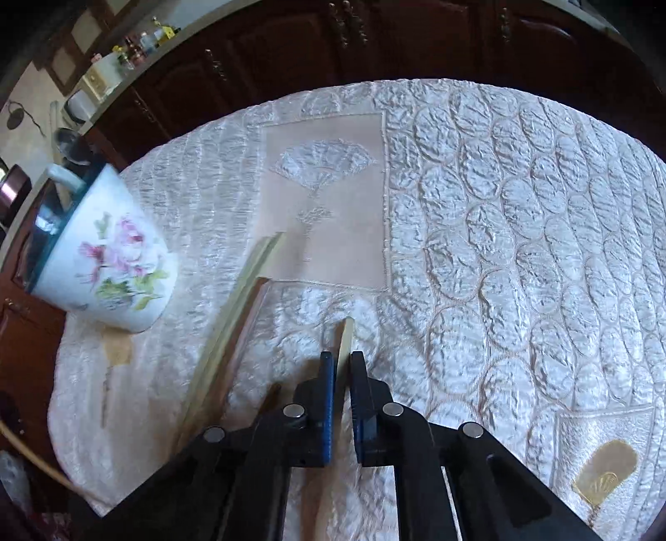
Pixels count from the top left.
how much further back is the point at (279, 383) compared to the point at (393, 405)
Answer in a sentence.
The camera's distance to the point at (279, 383) is greater than its distance to the point at (393, 405) by 4.6 cm.

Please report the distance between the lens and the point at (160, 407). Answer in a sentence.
Measured from the camera, the point at (160, 407) is 13.8 cm away.

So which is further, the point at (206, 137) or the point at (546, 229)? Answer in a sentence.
Of the point at (206, 137) and the point at (546, 229), the more remote from the camera is the point at (206, 137).

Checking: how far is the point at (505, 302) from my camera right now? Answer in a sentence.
The point at (505, 302) appears at a camera distance of 11.4 cm.

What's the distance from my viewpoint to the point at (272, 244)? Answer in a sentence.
In this image, the depth of the point at (272, 244) is roughly 16.5 cm.

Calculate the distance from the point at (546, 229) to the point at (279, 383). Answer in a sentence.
In the real scene, the point at (546, 229) and the point at (279, 383) are separated by 18.7 cm, point to point.

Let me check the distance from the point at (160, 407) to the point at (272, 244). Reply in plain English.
Straight-line distance, the point at (160, 407) to the point at (272, 244): 14.2 cm.

